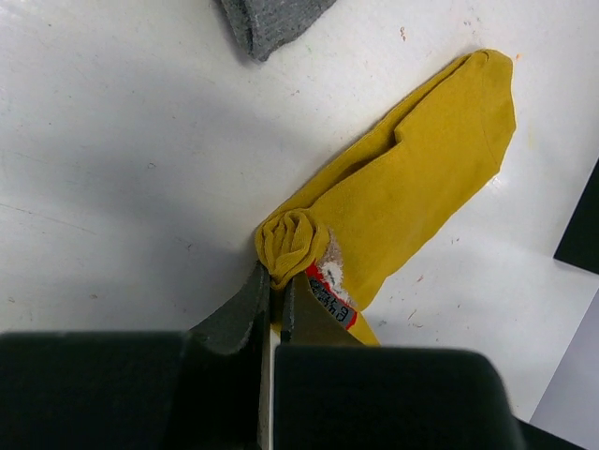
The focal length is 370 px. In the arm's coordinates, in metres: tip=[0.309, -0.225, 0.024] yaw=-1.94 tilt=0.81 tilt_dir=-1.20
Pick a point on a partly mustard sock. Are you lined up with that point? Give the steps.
Partly mustard sock: at (371, 208)
Going straight down, the gripper lands at: (263, 257)
Offset right in the image ≈ 0.054 m
Offset up in the image ≈ 0.016 m
Image right, in the arm's axes = (cos(yaw), sin(yaw)) = (cos(-1.94), sin(-1.94)) = (-0.361, -0.933)
Image up, in the arm's axes = (-sin(yaw), cos(yaw)) = (0.933, -0.361)
Move = offset right × image right + offset up × image up = 0.054 × (-0.361, -0.933) + 0.016 × (0.933, -0.361) = (-0.005, -0.056) m
New position = tip + move = (0.309, -0.225) + (-0.005, -0.056) = (0.304, -0.281) m
Length of the move = √((-0.005)² + (-0.056)²) = 0.056 m
Lined up (within 0.02 m)? 0.056 ≥ 0.02, so no
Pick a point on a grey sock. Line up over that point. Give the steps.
Grey sock: at (265, 23)
Going straight down, the gripper lands at: (263, 257)
Offset right in the image ≈ -0.009 m
Offset up in the image ≈ 0.088 m
Image right, in the arm's axes = (cos(yaw), sin(yaw)) = (cos(-1.94), sin(-1.94)) = (-0.361, -0.933)
Image up, in the arm's axes = (-sin(yaw), cos(yaw)) = (0.933, -0.361)
Move = offset right × image right + offset up × image up = -0.009 × (-0.361, -0.933) + 0.088 × (0.933, -0.361) = (0.085, -0.023) m
New position = tip + move = (0.309, -0.225) + (0.085, -0.023) = (0.394, -0.248) m
Length of the move = √(0.085² + (-0.023)²) = 0.088 m
Lined up before moving (within 0.02 m)? 0.088 ≥ 0.02, so no
